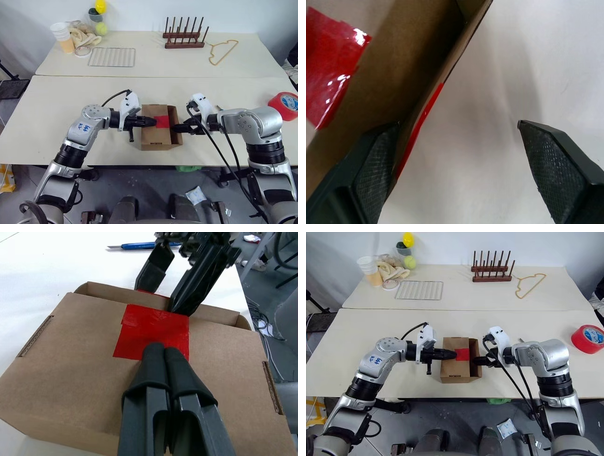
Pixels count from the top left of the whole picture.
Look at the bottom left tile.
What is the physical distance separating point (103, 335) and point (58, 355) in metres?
0.03

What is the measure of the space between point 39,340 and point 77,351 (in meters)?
0.03

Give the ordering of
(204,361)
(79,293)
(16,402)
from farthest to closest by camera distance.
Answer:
(79,293), (204,361), (16,402)

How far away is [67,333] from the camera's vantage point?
0.12m

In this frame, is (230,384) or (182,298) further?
(182,298)

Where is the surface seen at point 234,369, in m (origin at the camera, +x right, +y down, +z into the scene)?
(0.053, 0.015, 0.111)

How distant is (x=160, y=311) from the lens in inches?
5.46

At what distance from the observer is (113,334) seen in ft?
0.38

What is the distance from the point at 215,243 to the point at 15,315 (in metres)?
0.22

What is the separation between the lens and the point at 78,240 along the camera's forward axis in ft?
1.15

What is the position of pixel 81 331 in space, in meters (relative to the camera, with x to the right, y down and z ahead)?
(-0.043, -0.009, 0.117)

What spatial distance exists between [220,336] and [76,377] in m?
0.10

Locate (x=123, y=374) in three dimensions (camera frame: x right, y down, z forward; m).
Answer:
(-0.013, 0.016, 0.097)

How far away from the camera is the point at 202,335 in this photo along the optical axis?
127 millimetres

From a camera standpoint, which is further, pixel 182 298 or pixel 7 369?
pixel 182 298

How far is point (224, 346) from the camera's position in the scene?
0.12 meters

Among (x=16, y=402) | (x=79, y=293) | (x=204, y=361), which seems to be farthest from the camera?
(x=79, y=293)

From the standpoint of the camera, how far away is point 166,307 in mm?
161

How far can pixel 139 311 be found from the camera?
0.14 metres

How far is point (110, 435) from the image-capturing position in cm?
8.1

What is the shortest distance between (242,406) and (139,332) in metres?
0.07

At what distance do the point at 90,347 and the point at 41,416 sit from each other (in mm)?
43

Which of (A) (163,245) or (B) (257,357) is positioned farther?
(A) (163,245)
